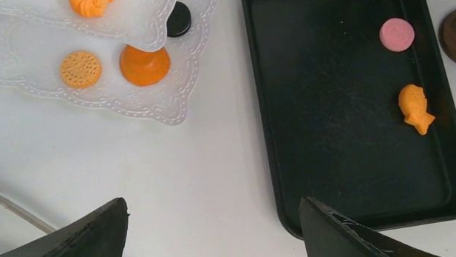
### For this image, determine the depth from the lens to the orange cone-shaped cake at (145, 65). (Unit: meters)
I'd say 0.377 meters.

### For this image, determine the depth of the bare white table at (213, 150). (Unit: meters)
I'd say 0.387 meters.

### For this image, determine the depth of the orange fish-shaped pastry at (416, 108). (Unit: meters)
I'd say 0.392 meters.

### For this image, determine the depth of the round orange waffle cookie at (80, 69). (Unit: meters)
I'd say 0.381 meters.

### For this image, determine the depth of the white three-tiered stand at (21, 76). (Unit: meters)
I'd say 0.383 meters.

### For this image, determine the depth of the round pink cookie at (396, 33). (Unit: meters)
I'd say 0.419 meters.

